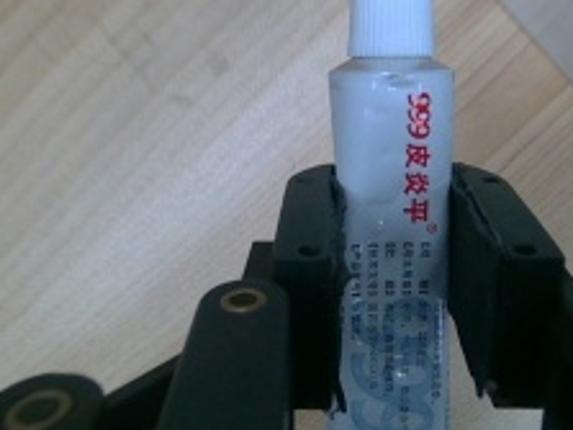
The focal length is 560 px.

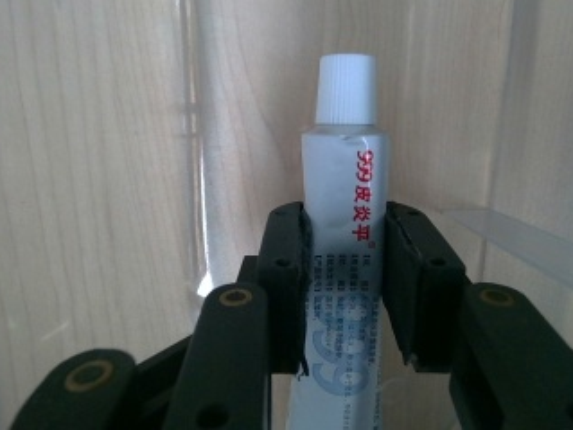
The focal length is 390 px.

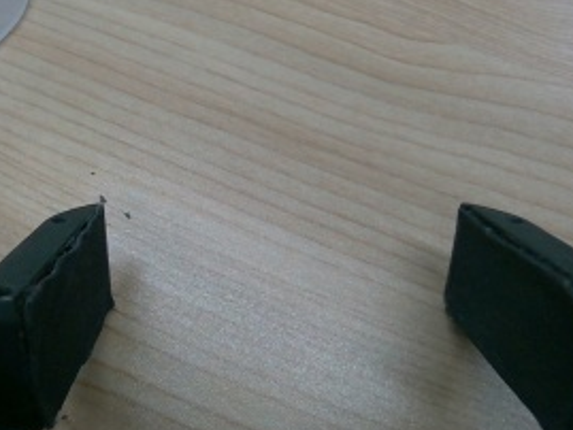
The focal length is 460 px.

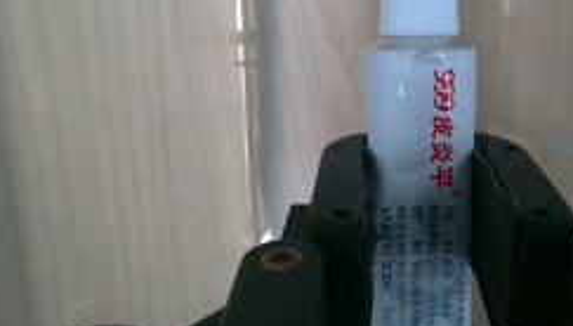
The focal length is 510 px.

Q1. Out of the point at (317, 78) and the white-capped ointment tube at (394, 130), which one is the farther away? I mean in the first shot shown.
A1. The point at (317, 78).

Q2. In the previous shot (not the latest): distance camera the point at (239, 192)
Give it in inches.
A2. 4.5 inches.

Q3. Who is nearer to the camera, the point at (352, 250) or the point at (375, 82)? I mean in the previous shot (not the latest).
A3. The point at (352, 250).

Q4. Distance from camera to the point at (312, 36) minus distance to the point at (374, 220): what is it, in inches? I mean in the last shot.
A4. 1.8 inches.

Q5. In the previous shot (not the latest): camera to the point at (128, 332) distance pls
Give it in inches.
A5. 3.9 inches.

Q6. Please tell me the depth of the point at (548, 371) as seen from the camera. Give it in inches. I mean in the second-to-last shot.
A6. 2.8 inches.

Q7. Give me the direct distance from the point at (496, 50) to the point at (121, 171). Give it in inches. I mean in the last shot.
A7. 4.5 inches.

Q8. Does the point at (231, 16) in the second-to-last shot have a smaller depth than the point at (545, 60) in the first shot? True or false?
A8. True.

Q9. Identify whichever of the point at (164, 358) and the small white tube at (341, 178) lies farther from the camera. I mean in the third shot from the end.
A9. The small white tube at (341, 178).

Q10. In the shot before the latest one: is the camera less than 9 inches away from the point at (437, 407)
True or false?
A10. True.

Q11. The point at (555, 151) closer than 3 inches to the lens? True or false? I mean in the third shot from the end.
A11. False.

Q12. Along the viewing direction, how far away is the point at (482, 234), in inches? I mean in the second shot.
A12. 5.0 inches.

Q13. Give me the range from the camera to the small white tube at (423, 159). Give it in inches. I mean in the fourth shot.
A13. 3.6 inches.

